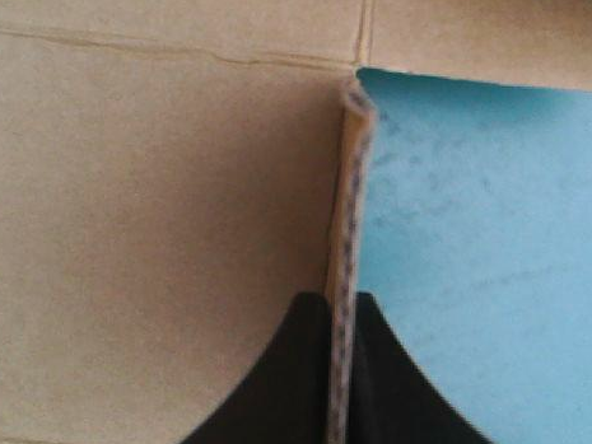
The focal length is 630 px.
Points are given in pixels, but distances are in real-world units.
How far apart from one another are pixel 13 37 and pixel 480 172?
0.445ft

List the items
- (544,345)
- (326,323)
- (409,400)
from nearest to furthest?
(409,400) → (326,323) → (544,345)

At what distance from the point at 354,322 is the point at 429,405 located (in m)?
0.025

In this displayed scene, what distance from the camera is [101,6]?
0.161 metres

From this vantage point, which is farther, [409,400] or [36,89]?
[36,89]

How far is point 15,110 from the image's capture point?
0.166 m

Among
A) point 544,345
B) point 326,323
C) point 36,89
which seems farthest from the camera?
point 544,345

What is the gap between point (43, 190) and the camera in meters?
0.170

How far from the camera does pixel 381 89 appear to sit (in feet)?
0.604

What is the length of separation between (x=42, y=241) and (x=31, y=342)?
0.028 meters

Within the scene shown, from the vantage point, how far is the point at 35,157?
0.553 feet

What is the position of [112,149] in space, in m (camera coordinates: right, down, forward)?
(-0.048, -0.019, 0.167)

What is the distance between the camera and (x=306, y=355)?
95mm

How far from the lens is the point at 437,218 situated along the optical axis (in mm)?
191

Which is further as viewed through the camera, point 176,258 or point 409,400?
point 176,258

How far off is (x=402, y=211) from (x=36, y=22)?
0.113 meters

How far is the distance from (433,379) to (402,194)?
5.9cm

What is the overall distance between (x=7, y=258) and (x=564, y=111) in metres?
0.166

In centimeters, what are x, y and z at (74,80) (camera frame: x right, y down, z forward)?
(-5.7, -3.7, 16.5)

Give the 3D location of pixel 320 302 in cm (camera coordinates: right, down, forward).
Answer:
(0.4, 1.4, 11.4)

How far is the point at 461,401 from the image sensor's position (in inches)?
7.87

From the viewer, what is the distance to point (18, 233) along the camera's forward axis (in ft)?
0.566
